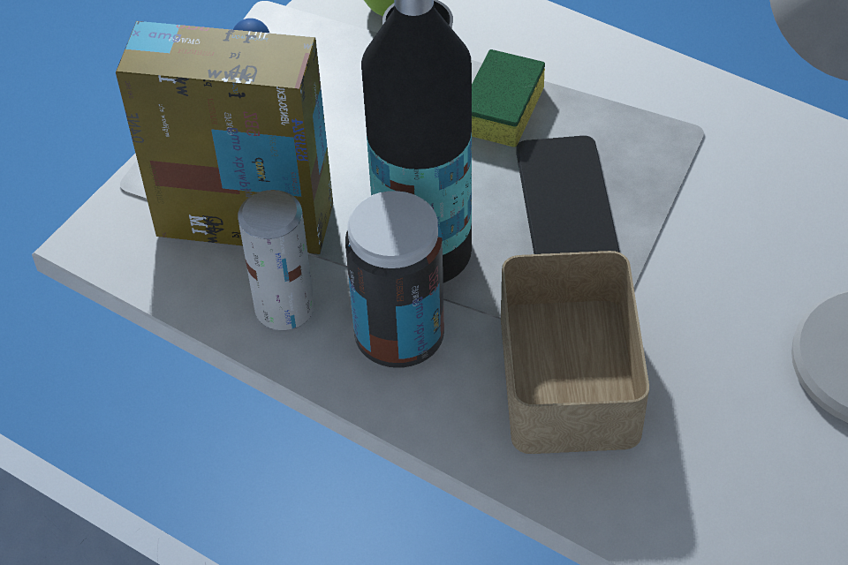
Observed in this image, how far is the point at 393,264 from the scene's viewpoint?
47.99 inches

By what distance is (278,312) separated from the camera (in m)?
1.334

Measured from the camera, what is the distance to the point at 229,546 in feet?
7.465

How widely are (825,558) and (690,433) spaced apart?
0.150 meters

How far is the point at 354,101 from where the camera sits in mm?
1531

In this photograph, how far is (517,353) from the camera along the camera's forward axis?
133.1 centimetres

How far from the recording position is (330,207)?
1.436 m

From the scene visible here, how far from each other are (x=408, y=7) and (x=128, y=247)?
408 mm

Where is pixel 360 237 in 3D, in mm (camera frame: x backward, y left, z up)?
(-1226, 50, 35)

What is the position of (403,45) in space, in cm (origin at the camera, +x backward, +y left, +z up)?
(-118.5, 1.6, 18.2)

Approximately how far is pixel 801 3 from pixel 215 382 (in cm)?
152.7

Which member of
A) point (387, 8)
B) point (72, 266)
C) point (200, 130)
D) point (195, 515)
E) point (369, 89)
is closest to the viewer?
point (369, 89)

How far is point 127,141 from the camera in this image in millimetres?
2797

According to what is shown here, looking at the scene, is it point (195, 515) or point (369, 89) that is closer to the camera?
point (369, 89)

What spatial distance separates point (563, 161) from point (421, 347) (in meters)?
0.265

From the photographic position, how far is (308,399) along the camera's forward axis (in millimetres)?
1313

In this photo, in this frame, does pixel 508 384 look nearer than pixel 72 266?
Yes
